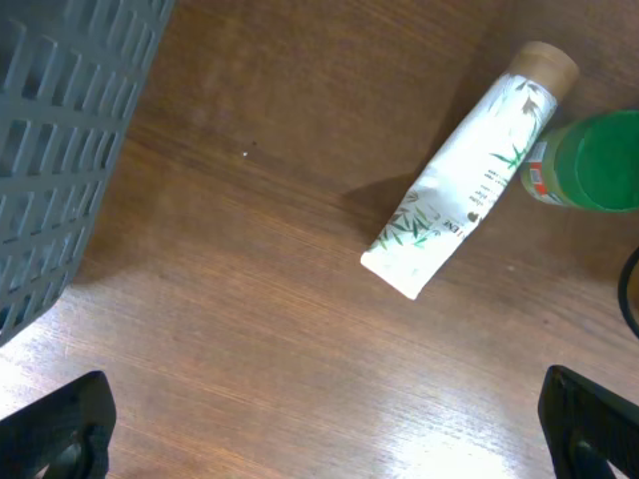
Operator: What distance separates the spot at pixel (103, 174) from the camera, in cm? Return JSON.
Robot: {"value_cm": 33.3}
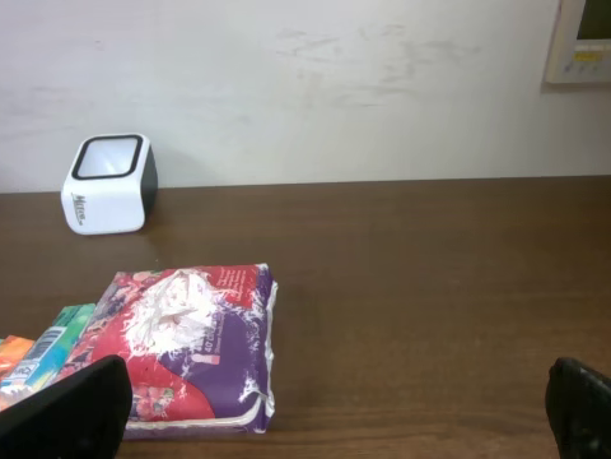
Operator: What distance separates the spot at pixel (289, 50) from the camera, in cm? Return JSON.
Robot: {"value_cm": 54.1}
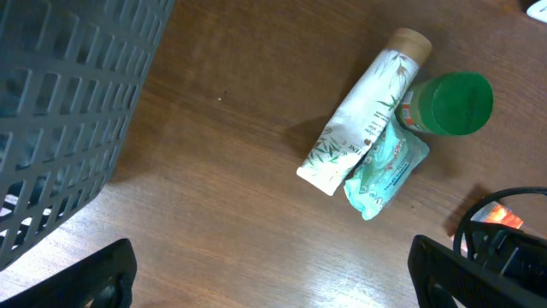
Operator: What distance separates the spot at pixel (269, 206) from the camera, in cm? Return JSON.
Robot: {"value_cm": 37.6}
